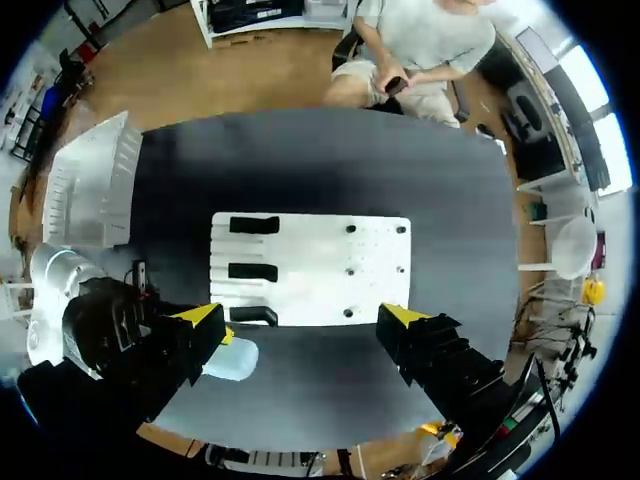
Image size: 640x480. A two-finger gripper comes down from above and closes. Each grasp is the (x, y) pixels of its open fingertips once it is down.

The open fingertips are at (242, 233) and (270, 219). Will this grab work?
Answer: No

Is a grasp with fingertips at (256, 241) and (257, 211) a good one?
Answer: Yes

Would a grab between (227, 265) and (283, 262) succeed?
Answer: Yes

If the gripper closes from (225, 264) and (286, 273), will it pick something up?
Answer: Yes

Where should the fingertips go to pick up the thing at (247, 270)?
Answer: [[254, 285], [255, 255]]

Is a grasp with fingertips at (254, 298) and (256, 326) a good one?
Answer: Yes

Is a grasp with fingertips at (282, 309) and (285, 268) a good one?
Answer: No

